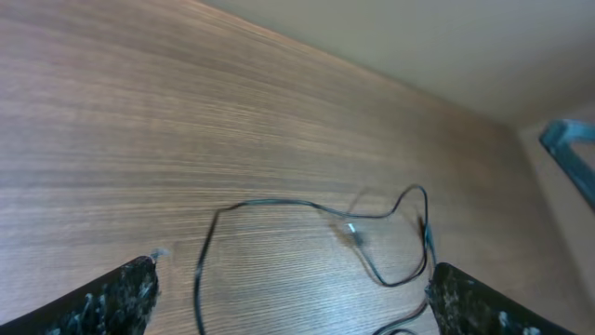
Question: How far back from the lens is the spot at pixel (x=350, y=198)? Roughly is fine.
Answer: 375 mm

Question: From the camera, how far is the spot at pixel (x=125, y=117)? Roughly is fine.
Answer: 259 mm

Question: If I'm looking through this camera, how far away is the spot at pixel (x=288, y=87)? Roughly is fine.
Answer: 388 mm

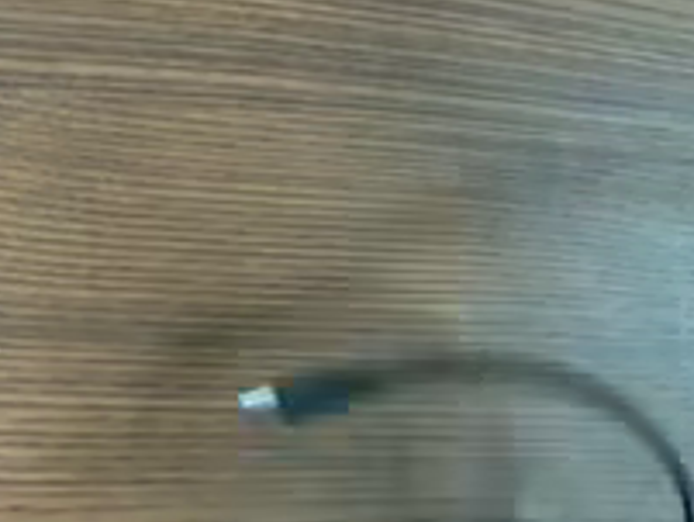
Question: How far back from the lens is the spot at pixel (x=143, y=299)? Roughly is fine.
Answer: 233 mm

Question: From the camera, how far is the spot at pixel (x=5, y=222)? Roughly is fine.
Answer: 220 mm

Question: If I'm looking through this camera, how far away is the spot at pixel (x=326, y=378)? Roughly is fine.
Answer: 251 mm

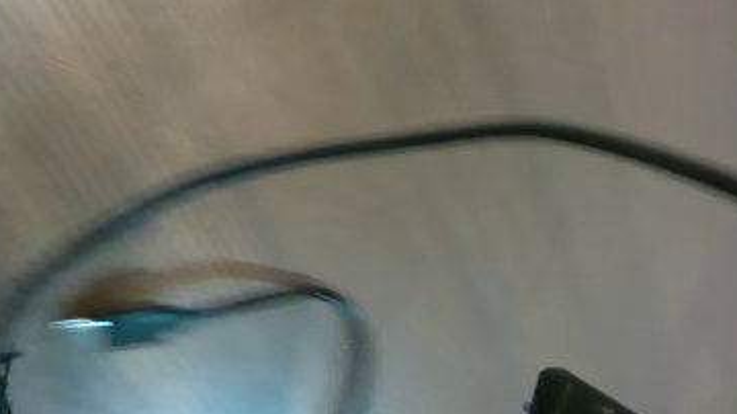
Question: How far back from the lens is the spot at pixel (x=645, y=167)? Roughly is fine.
Answer: 304 mm

Question: From the camera, how far is the spot at pixel (x=283, y=113)? Roughly is fine.
Answer: 169 mm

Question: If I'm looking through this camera, how far away is the spot at pixel (x=74, y=388)? Roughly is fine.
Answer: 150 mm

